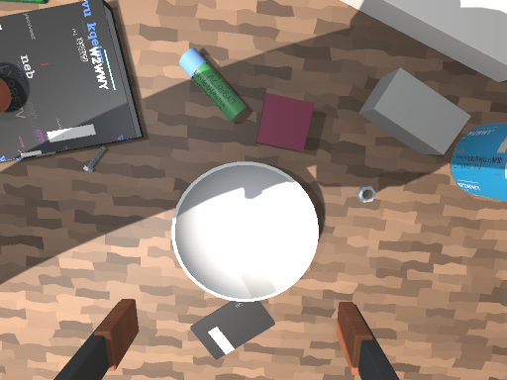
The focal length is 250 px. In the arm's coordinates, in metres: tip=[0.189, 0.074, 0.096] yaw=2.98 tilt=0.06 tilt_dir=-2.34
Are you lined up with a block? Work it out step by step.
Block: at (284, 123)
Where the gripper would land: (243, 227)
Error right in the image ≈ 0.036 m
Error up in the image ≈ 0.105 m
Image right, in the arm's axes = (cos(yaw), sin(yaw)) = (cos(2.98), sin(2.98)) = (-0.987, 0.161)
Image up, in the arm's axes = (-sin(yaw), cos(yaw)) = (-0.161, -0.987)
Move = error right · image right + error up · image up = 0.036 · (-0.987, 0.161) + 0.105 · (-0.161, -0.987) = (-0.052, -0.098) m
New position = tip + move = (0.189, 0.074) + (-0.052, -0.098) = (0.137, -0.024) m
Distance to move = √((-0.052)² + (-0.098)²) = 0.111 m
Lined up (within 0.02 m)? 0.111 ≥ 0.02, so no
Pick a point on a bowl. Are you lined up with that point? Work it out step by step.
Bowl: at (245, 232)
Where the gripper would land: (243, 227)
Error right in the image ≈ 0.002 m
Error up in the image ≈ -0.006 m
Image right, in the arm's axes = (cos(yaw), sin(yaw)) = (cos(2.98), sin(2.98)) = (-0.987, 0.161)
Image up, in the arm's axes = (-sin(yaw), cos(yaw)) = (-0.161, -0.987)
Move = error right · image right + error up · image up = 0.002 · (-0.987, 0.161) + (-0.006) · (-0.161, -0.987) = (-0.001, 0.006) m
New position = tip + move = (0.189, 0.074) + (-0.001, 0.006) = (0.188, 0.080) m
Distance to move = √((-0.001)² + 0.006²) = 0.006 m
Lined up (within 0.02 m)? 0.006 < 0.02, so yes
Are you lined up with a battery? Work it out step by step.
Battery: at (212, 84)
Where the gripper would land: (243, 227)
Error right in the image ≈ -0.028 m
Error up in the image ≈ 0.139 m
Image right, in the arm's axes = (cos(yaw), sin(yaw)) = (cos(2.98), sin(2.98)) = (-0.987, 0.161)
Image up, in the arm's axes = (-sin(yaw), cos(yaw)) = (-0.161, -0.987)
Move = error right · image right + error up · image up = -0.028 · (-0.987, 0.161) + 0.139 · (-0.161, -0.987) = (0.005, -0.142) m
New position = tip + move = (0.189, 0.074) + (0.005, -0.142) = (0.194, -0.068) m
Distance to move = √(0.005² + (-0.142)²) = 0.142 m
Lined up (within 0.02 m)? 0.142 ≥ 0.02, so no
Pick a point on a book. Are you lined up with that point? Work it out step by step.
Book: at (64, 81)
Where the gripper would land: (243, 227)
Error right in the image ≈ -0.161 m
Error up in the image ≈ 0.142 m
Image right, in the arm's axes = (cos(yaw), sin(yaw)) = (cos(2.98), sin(2.98)) = (-0.987, 0.161)
Image up, in the arm's axes = (-sin(yaw), cos(yaw)) = (-0.161, -0.987)
Move = error right · image right + error up · image up = -0.161 · (-0.987, 0.161) + 0.142 · (-0.161, -0.987) = (0.136, -0.166) m
New position = tip + move = (0.189, 0.074) + (0.136, -0.166) = (0.325, -0.092) m
Distance to move = √(0.136² + (-0.166)²) = 0.215 m
Lined up (within 0.02 m)? 0.215 ≥ 0.02, so no
